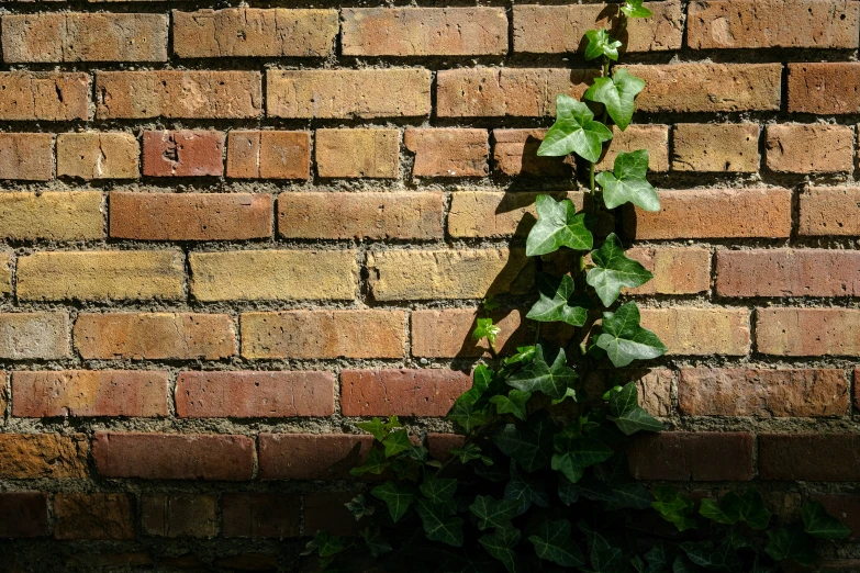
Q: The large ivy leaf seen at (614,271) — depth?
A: Roughly 1040 mm from the viewpoint.
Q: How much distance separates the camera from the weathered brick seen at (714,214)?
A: 1060 mm.
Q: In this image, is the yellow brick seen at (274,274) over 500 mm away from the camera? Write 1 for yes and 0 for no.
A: 1
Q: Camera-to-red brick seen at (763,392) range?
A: About 1060 mm.
